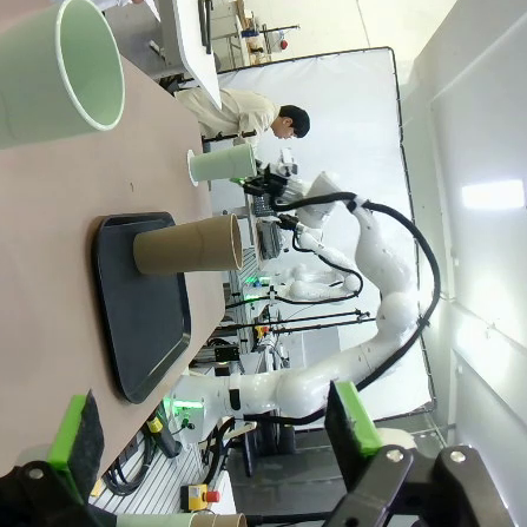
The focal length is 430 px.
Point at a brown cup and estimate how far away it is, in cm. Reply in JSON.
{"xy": [206, 244], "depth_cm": 60.2}
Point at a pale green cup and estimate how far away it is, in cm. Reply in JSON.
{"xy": [44, 81], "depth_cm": 19.8}
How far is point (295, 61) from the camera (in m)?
3.363
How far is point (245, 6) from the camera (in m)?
3.801
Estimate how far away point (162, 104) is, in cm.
91.7
